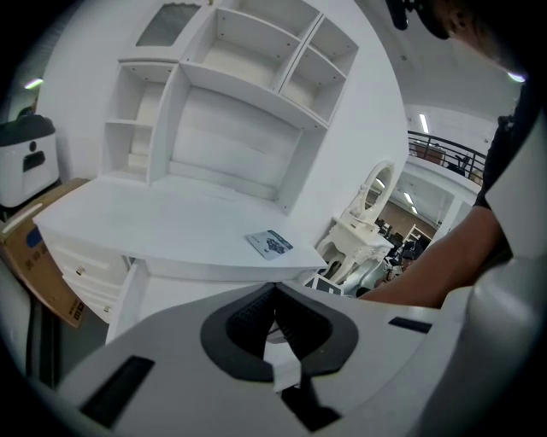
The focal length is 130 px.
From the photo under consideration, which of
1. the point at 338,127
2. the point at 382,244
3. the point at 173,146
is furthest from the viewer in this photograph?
the point at 382,244

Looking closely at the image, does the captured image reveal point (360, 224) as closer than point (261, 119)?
No

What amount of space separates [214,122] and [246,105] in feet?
0.65

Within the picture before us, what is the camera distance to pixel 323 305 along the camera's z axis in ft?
0.20

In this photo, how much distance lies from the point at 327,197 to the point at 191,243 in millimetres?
1090

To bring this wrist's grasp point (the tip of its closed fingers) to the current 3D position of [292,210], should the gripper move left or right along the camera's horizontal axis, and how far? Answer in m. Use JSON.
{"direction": "right", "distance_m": 0.108}

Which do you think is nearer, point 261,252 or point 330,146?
point 261,252

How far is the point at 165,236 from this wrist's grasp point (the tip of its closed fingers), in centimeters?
31.4

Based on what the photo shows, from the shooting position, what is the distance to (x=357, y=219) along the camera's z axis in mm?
1153

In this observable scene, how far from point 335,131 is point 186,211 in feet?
3.42

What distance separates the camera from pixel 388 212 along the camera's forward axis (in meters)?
4.31

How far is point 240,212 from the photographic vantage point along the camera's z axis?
21.54 inches

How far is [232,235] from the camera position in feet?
1.27

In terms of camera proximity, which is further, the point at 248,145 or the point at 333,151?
the point at 333,151

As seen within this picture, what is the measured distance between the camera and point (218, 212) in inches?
18.51

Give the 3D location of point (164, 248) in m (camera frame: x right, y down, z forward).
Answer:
(-0.243, 0.066, 0.238)

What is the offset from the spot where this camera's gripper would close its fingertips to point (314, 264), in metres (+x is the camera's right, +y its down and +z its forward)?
(0.136, 0.103, 0.314)

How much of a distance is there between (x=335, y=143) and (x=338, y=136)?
6.2cm

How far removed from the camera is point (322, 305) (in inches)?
2.41

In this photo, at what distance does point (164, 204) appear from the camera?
0.37 m

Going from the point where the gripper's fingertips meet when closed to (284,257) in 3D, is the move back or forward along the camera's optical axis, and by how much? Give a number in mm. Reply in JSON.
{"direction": "forward", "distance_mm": 282}

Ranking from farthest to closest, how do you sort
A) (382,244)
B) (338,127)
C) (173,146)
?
1. (382,244)
2. (338,127)
3. (173,146)

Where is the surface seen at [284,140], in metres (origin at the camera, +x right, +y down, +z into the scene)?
(0.072, -0.487, 0.721)

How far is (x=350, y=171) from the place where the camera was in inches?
40.43

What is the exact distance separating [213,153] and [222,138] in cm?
9.6

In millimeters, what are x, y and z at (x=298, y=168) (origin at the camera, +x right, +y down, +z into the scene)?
(151, -294, 709)

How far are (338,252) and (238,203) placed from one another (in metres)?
1.34
